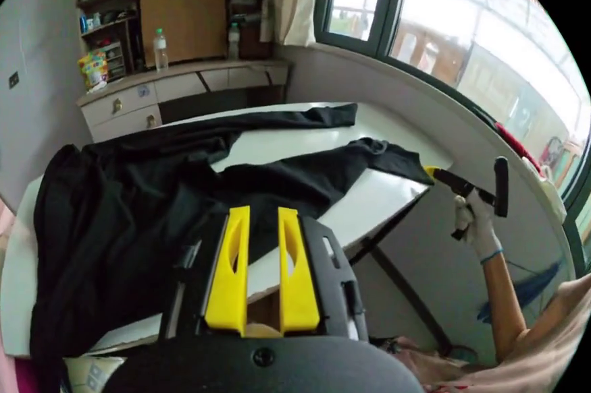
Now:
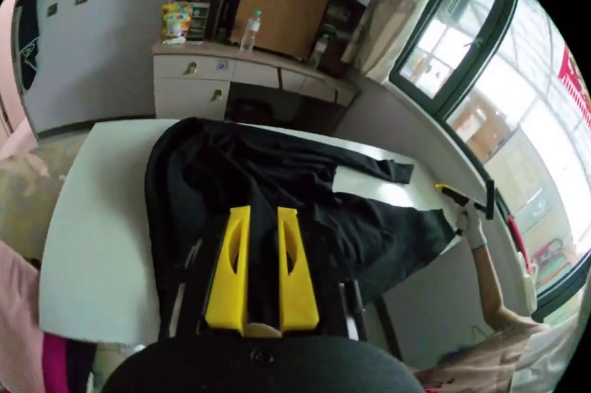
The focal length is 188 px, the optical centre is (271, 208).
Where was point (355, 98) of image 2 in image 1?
[290, 71]
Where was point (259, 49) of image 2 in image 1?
[175, 63]
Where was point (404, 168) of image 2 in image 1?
[344, 110]
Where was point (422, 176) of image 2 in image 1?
[379, 117]
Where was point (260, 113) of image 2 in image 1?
hidden
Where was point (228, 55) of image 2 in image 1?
[145, 80]
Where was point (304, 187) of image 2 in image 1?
[168, 165]
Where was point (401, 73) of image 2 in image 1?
[330, 30]
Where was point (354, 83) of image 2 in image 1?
[283, 58]
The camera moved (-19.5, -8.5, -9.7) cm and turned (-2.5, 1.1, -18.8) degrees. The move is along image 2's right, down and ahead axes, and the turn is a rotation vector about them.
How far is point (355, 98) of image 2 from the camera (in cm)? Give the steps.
Same point in image 1: (290, 71)
Lens distortion: too large to triangulate
Depth ~ 115.7 cm
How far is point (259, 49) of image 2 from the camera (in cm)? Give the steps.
Same point in image 1: (175, 63)
Lens distortion: too large to triangulate
Depth ~ 92.8 cm
